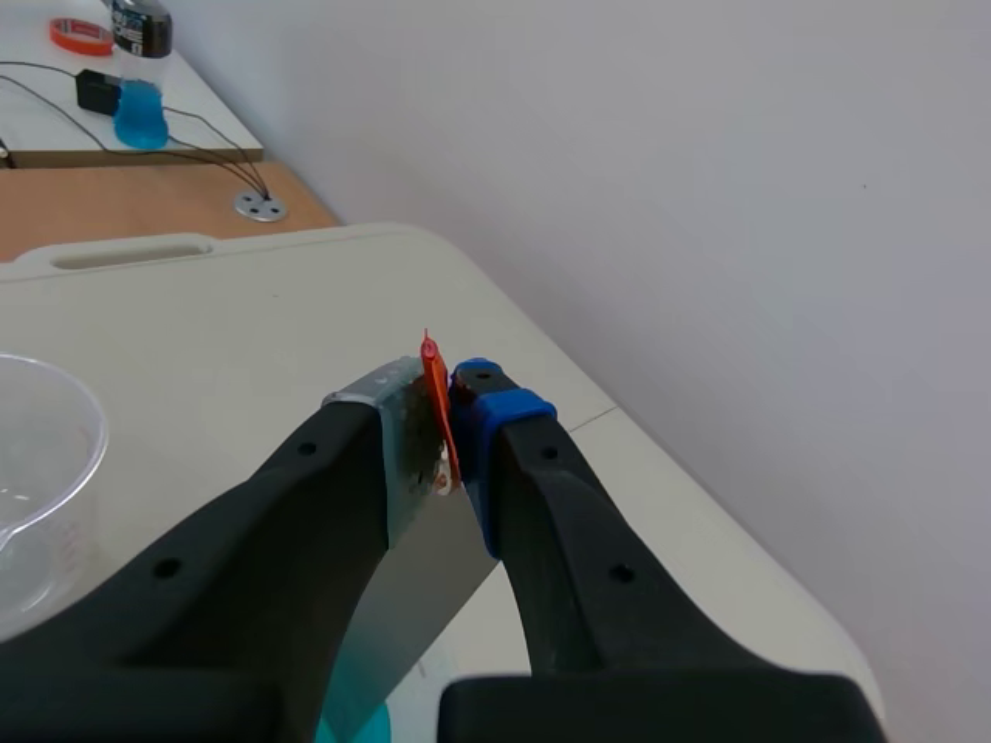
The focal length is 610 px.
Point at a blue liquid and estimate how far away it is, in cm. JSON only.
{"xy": [140, 119], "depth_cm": 85.6}
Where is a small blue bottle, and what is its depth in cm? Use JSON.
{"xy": [140, 76], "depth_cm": 82.7}
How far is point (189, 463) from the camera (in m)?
0.329
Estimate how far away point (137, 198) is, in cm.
80.3
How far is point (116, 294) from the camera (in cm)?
38.6
